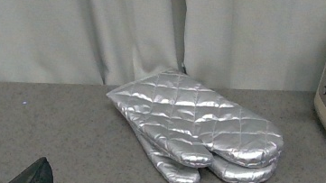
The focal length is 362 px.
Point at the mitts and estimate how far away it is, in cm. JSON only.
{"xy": [196, 126], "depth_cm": 54.0}
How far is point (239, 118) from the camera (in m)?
0.536
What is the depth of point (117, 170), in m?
0.499
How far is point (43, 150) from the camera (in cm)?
52.5
